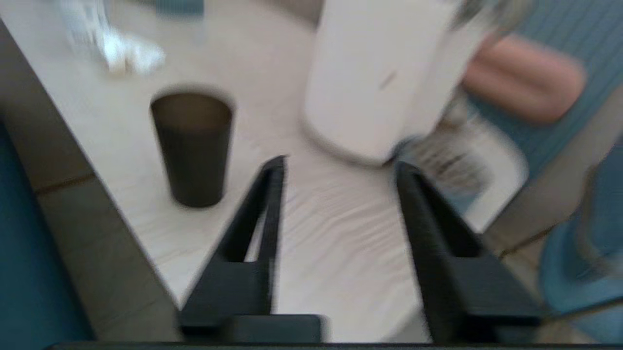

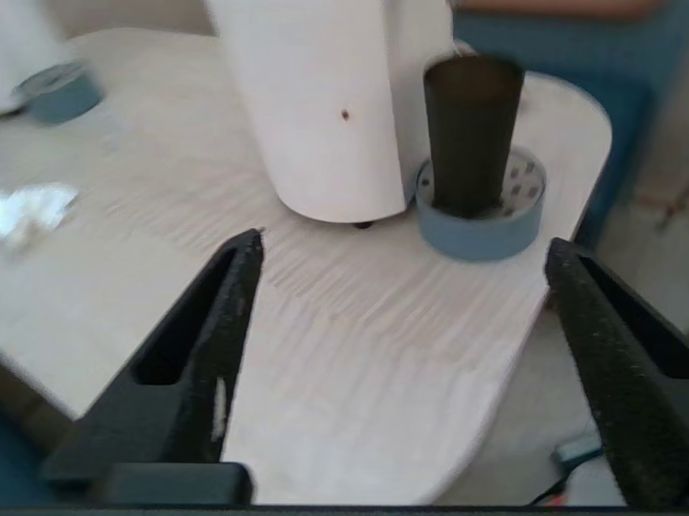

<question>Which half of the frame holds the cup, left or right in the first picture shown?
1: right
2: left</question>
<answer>2: left</answer>
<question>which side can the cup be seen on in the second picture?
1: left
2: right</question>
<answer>2: right</answer>
